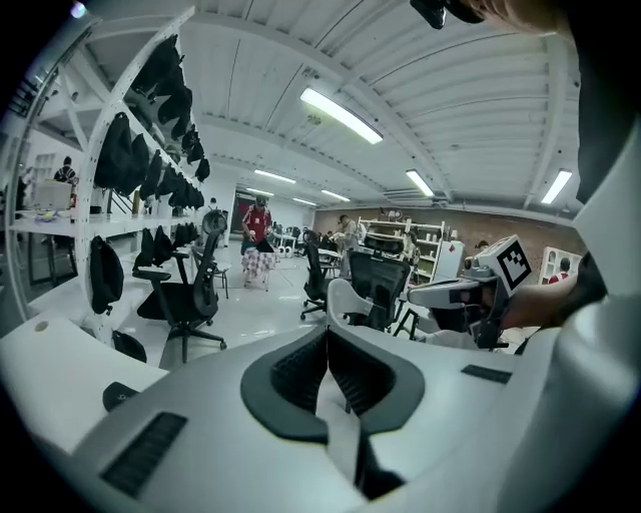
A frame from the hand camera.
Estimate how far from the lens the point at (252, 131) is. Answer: approximately 2.24 m
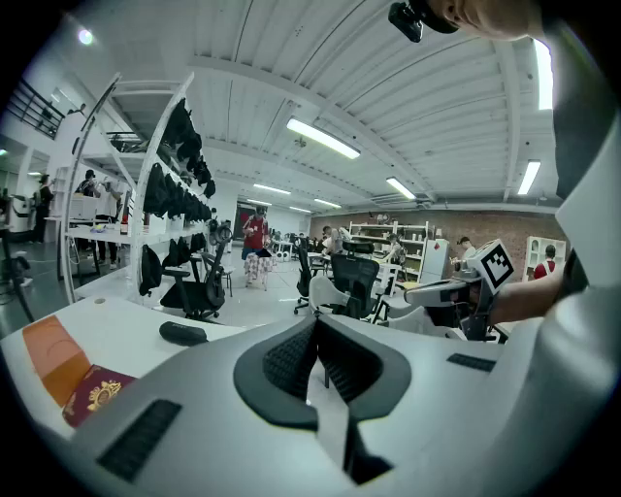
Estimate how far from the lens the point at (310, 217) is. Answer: approximately 5.61 m
